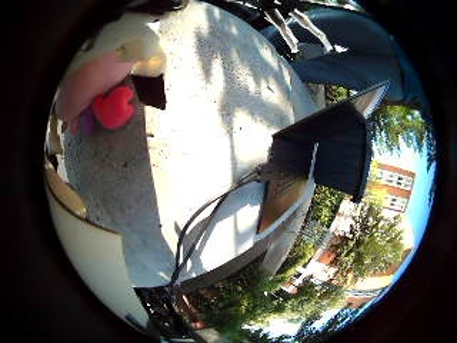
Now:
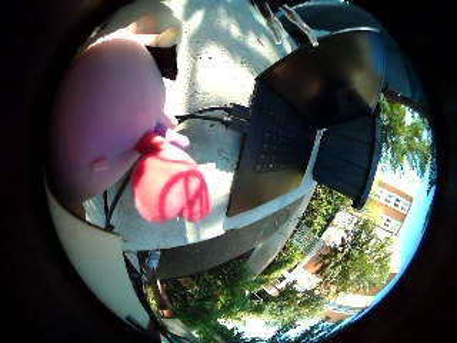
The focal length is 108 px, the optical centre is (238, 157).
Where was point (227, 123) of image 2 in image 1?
[259, 180]
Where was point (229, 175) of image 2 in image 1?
[257, 207]
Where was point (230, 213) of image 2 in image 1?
[259, 232]
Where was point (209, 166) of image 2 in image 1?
[245, 207]
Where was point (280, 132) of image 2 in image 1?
[289, 165]
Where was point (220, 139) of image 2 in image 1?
[252, 189]
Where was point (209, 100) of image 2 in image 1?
[244, 166]
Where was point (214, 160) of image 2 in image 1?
[249, 202]
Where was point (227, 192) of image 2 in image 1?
[256, 218]
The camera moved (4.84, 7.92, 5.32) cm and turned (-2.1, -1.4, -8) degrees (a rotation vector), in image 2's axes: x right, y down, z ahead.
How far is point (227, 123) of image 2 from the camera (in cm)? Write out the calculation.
Match in image 1: (259, 180)
Lens distortion: small
Without the rotation = (259, 180) rotated by (2.1, 1.4, 8) degrees = (258, 179)
Disparity in y = 179 - 123 = 56 px
Pixels from centre = 179 - 157 = 22 px
Depth = (focal length * move down - pixels from centre * move ahead) / disparity = (108 * 7.92 - 22 * 5.32) / 56 = (855.36 - 117.04) / 56 = 738.32 / 56 = 13.2 cm
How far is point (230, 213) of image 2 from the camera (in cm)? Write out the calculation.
Match in image 1: (259, 232)
Lens distortion: too large to triangulate
Depth ≈ 18.8 cm
